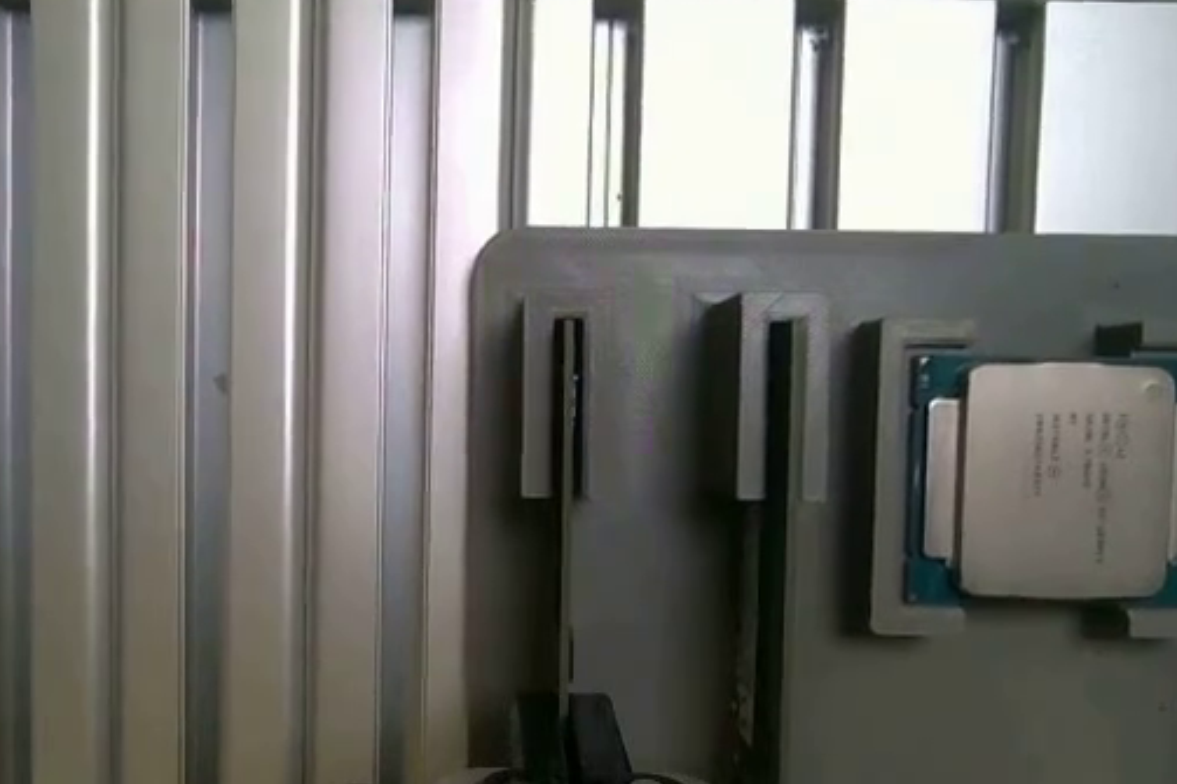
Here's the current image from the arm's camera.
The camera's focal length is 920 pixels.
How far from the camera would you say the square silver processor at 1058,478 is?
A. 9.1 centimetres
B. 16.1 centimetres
B
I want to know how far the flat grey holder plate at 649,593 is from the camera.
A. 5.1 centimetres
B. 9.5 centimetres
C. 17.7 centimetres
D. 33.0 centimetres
C
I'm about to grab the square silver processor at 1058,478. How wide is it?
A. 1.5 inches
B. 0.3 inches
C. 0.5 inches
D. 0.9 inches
A
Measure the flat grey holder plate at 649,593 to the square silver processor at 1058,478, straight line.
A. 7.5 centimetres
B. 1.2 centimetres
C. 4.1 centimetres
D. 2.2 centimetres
A
